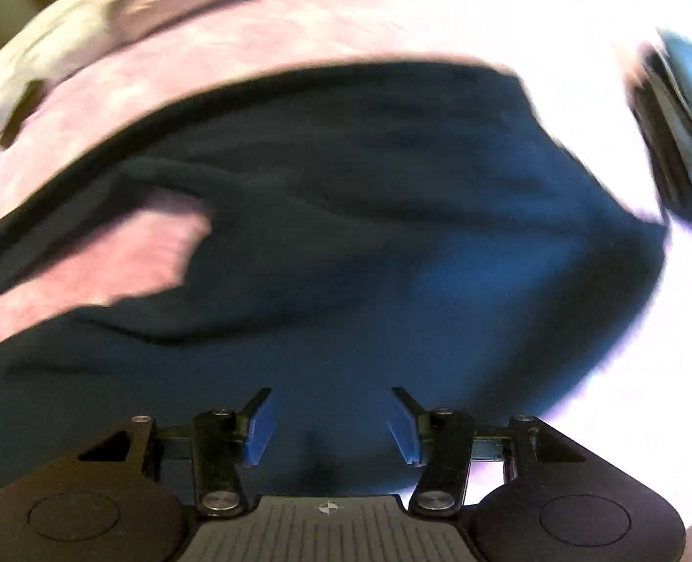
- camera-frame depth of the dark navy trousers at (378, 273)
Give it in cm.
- 22.1 centimetres.
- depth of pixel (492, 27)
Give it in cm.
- 35.4 centimetres.
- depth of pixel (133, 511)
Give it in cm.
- 4.5 centimetres.
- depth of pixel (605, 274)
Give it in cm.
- 21.7 centimetres.
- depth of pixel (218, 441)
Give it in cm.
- 7.6 centimetres.
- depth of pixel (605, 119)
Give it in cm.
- 28.1 centimetres.
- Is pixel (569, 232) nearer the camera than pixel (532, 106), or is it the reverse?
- Pixel (569, 232).
